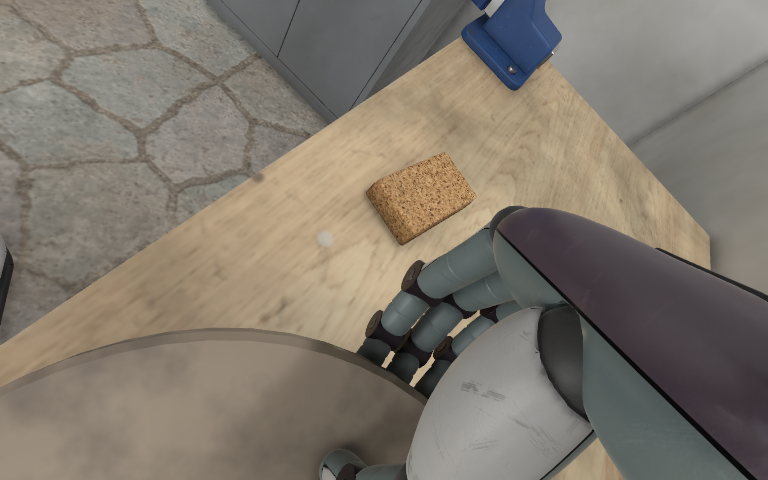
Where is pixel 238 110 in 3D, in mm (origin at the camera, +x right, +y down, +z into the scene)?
(-524, -466, 1446)

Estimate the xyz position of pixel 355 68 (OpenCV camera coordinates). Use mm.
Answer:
(-100, -604, 1415)

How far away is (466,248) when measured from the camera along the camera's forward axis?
14.2cm

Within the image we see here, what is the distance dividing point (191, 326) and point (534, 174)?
48.0 centimetres

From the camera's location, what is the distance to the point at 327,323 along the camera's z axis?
1.032 ft

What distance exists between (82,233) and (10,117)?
375 mm

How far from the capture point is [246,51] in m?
1.586

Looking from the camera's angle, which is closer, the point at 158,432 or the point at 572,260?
the point at 572,260

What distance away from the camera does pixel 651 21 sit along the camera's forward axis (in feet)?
4.222

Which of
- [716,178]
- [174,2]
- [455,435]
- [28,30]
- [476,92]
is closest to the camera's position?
[455,435]

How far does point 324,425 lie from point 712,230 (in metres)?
0.972

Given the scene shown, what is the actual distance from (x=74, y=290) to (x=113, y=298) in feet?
3.072

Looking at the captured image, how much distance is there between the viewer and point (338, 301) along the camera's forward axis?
32.8 centimetres

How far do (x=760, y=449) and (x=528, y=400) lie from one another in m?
0.034

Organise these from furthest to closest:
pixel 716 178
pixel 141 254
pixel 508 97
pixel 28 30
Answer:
pixel 28 30, pixel 716 178, pixel 508 97, pixel 141 254

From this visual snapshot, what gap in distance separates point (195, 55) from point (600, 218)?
57.49 inches

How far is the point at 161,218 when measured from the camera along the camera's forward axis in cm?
115.2

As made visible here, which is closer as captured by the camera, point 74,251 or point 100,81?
point 74,251

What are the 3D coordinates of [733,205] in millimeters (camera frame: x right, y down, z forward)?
(728, -72, 836)

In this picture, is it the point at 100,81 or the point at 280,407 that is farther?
the point at 100,81

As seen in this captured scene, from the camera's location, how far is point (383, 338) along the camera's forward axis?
18.2 centimetres

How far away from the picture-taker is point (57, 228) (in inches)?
39.87

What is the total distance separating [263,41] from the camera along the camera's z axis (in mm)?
1553
